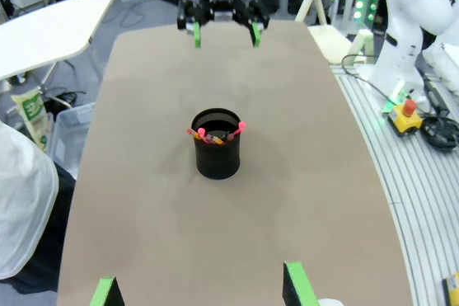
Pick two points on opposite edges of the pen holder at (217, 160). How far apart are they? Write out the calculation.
Physical size ~ 12.3 cm
Edges: (214, 109), (218, 179)
Size in the image = sqrt((218 - 214)**2 + (179 - 109)**2) = 70 px
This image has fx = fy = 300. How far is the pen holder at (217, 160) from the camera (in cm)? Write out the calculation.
Depth = focal length * physical size / size in the image = 300 * 12.3 / 70 = 52.7 cm
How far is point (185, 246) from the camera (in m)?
0.483
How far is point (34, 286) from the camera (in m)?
0.704
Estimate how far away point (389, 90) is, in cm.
74.9
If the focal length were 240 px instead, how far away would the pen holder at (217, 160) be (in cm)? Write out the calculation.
Depth = focal length * physical size / size in the image = 240 * 12.3 / 70 = 42.2 cm
